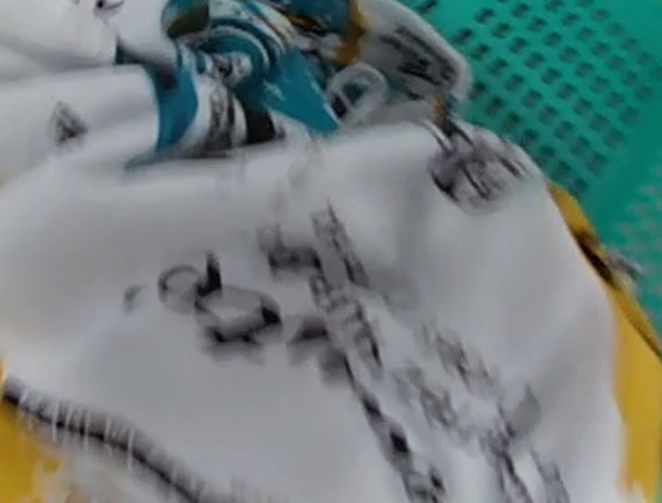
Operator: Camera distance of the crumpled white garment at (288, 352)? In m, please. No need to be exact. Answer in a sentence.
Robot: The crumpled white garment at (288, 352) has a depth from the camera of 0.14 m.
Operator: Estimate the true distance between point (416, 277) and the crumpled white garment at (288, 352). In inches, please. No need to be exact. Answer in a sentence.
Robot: The direct distance between point (416, 277) and the crumpled white garment at (288, 352) works out to 1 in.
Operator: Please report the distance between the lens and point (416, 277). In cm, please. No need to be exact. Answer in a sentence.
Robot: Along the camera's viewing axis, point (416, 277) is 15 cm out.
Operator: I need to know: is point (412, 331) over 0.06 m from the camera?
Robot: Yep.
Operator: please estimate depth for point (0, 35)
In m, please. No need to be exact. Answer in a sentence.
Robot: Looking through the camera, point (0, 35) is about 0.14 m away.
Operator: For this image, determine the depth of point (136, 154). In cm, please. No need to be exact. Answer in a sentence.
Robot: The camera is separated from point (136, 154) by 13 cm.
